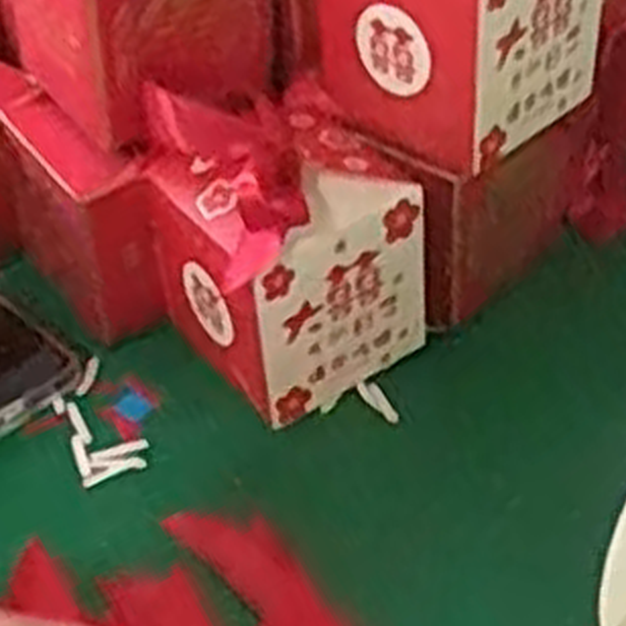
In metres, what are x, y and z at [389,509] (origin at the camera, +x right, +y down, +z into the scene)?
(0.034, 0.088, 0.577)

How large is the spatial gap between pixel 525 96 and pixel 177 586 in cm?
23.6

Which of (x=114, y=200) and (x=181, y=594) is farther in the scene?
(x=114, y=200)

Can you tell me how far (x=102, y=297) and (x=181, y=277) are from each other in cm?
6.1

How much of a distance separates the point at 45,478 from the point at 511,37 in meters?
0.254

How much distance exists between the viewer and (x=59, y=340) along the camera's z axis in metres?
0.612

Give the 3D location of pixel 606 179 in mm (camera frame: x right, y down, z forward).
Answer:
(144, -65, 637)

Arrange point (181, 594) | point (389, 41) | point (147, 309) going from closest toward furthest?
point (181, 594) → point (389, 41) → point (147, 309)

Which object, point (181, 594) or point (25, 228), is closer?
point (181, 594)

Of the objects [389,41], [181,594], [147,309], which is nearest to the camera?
[181,594]

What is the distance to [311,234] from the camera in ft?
1.605

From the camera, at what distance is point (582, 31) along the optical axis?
0.534m

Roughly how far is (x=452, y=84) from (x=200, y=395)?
0.163 metres

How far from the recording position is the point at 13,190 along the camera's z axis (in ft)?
1.878

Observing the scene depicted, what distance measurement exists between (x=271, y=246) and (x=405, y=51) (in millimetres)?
101

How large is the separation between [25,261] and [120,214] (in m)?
0.064

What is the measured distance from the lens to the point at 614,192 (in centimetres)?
64.7

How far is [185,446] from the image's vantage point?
0.538m

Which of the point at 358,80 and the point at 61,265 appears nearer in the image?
the point at 358,80

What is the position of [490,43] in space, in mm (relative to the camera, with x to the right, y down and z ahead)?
(67, -101, 492)

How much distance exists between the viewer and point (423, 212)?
51.9cm

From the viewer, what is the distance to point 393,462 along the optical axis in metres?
0.570

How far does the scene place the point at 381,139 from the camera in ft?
1.781
